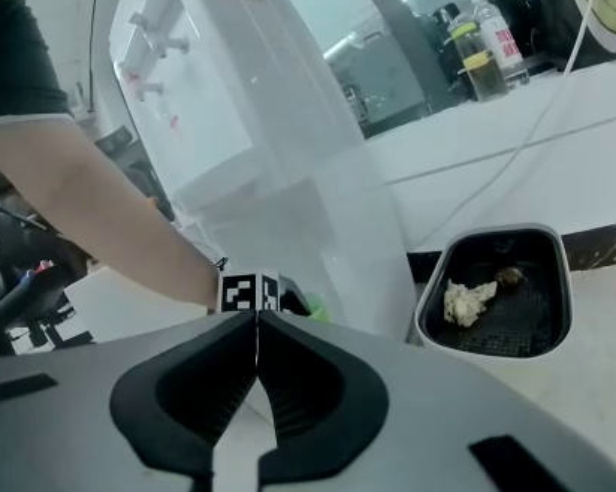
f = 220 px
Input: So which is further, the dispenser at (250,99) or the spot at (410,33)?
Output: The spot at (410,33)
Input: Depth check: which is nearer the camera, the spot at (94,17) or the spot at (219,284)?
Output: The spot at (219,284)
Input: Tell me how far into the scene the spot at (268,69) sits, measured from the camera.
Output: Around 20.9cm
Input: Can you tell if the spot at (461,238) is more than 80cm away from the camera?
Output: Nope
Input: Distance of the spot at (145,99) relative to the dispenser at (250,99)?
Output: Around 24.0cm
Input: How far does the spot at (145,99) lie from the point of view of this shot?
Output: Around 25.8cm
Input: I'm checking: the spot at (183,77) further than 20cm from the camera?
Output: Yep
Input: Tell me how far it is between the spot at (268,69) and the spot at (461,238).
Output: Around 38.4cm
